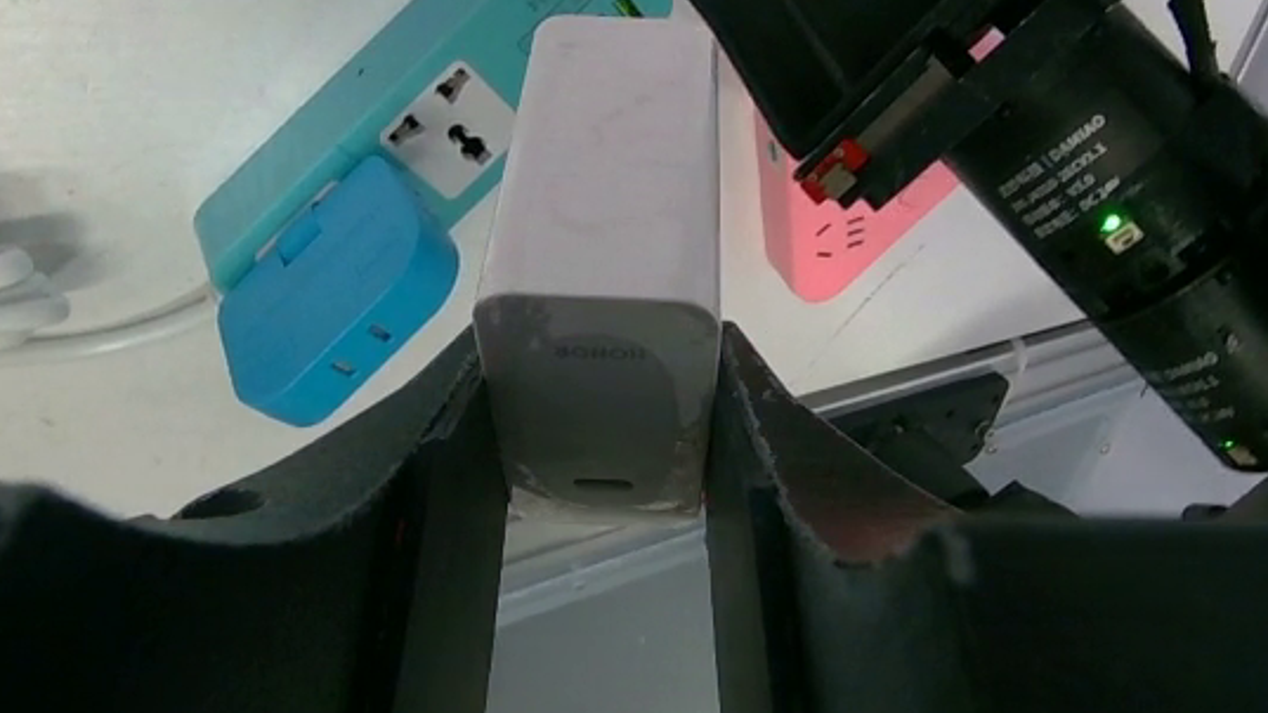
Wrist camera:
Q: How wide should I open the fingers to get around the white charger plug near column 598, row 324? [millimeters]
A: Width-wise, the white charger plug near column 598, row 324 comes in at 27 mm.
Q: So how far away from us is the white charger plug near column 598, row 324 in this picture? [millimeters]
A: The white charger plug near column 598, row 324 has a depth from the camera of 106 mm.
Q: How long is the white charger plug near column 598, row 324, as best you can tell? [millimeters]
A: Taking its longest dimension, the white charger plug near column 598, row 324 measures about 72 mm.
